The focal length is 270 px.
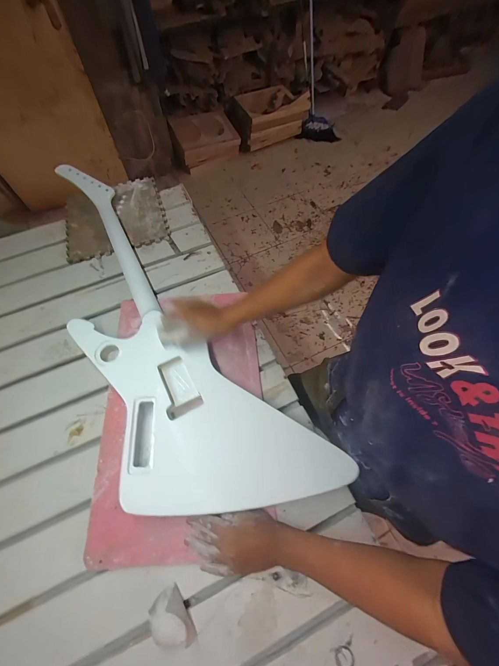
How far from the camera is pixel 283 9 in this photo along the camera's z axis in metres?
1.673

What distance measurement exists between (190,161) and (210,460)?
2111mm

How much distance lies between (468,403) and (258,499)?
14.29 inches

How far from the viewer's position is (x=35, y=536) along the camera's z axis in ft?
1.547

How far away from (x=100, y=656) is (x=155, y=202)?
3.338ft

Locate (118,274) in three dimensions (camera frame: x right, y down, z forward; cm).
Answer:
(-37.0, -16.3, 71.8)

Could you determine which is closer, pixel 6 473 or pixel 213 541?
pixel 213 541

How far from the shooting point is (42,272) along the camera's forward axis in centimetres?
71.4

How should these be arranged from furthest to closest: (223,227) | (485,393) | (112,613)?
(223,227) → (112,613) → (485,393)

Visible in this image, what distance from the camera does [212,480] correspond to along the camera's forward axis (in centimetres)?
48.3

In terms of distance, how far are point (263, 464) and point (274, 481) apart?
3.3cm

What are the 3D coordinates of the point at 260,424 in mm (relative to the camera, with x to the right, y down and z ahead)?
(17, 179, 532)

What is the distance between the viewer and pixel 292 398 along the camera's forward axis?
0.588 m

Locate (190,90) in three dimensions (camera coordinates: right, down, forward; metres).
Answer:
(-0.429, -1.730, 1.844)

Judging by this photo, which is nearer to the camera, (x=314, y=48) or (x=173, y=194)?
(x=173, y=194)

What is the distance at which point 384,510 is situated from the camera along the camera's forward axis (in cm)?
48.6

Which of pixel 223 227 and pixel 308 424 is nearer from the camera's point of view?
pixel 308 424

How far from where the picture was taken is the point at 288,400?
0.586 metres

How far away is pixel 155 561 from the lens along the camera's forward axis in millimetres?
451

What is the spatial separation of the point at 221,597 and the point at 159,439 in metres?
0.271

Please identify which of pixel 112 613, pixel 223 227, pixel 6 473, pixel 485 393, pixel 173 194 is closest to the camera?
pixel 485 393

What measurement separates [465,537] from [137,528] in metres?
0.476

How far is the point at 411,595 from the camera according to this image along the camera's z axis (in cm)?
28.9
